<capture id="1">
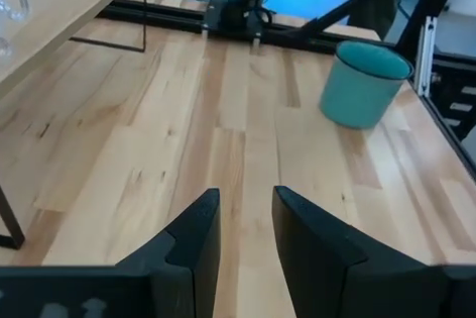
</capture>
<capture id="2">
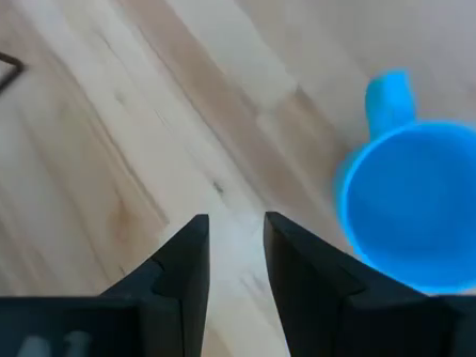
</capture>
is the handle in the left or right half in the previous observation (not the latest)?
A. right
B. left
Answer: B. left
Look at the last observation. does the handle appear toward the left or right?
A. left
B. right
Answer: B. right
